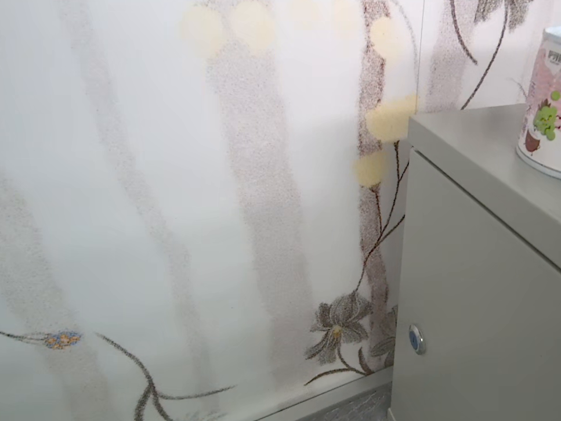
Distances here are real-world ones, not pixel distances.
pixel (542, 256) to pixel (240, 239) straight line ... 28.8 cm
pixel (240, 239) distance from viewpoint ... 40.2 cm
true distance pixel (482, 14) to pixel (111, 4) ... 31.9 cm
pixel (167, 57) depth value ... 32.3 cm
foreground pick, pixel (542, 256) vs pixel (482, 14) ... Pixel (542, 256)
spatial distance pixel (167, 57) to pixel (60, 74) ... 6.8 cm
